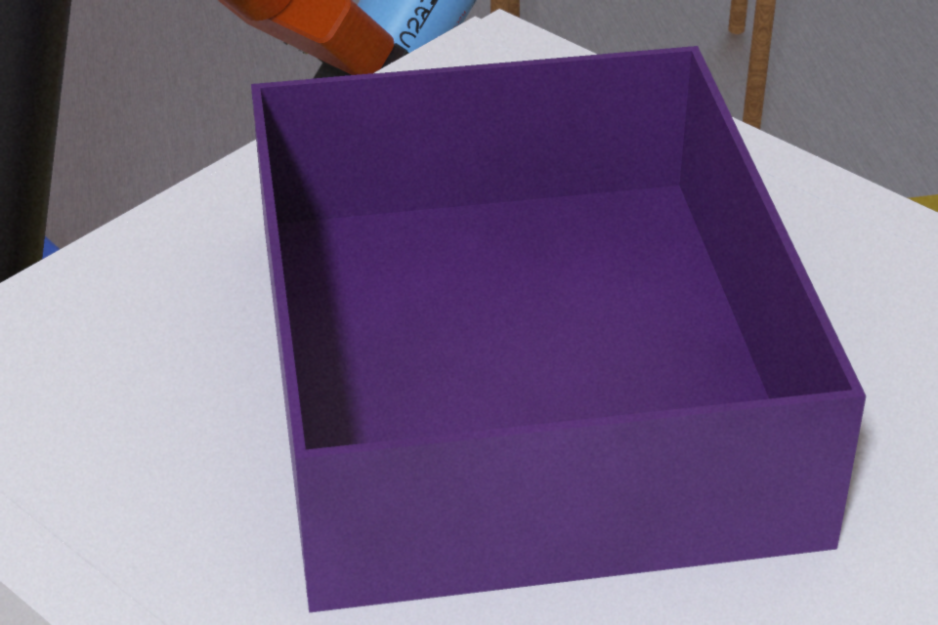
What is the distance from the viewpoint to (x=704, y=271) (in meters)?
0.523

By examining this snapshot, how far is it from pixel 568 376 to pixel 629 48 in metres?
2.566

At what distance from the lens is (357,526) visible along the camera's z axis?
412 millimetres

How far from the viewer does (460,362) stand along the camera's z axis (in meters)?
0.492

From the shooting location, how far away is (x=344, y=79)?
0.513 metres

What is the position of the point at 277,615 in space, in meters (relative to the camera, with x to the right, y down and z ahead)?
(-0.045, 0.072, 0.428)

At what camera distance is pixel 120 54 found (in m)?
2.991

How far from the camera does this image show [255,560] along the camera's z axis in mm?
441

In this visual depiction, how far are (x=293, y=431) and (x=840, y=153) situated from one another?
245.7 cm

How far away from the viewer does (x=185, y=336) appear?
0.506 meters

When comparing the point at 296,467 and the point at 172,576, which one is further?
the point at 172,576

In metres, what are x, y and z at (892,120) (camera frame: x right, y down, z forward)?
(0.665, -0.301, 2.837)

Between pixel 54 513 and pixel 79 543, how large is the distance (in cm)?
1.3

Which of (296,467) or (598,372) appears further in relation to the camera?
(598,372)

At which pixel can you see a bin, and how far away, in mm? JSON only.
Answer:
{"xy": [536, 313], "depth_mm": 508}

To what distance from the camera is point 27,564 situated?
1.442 ft

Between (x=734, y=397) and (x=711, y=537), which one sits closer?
(x=711, y=537)

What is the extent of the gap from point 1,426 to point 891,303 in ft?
0.819
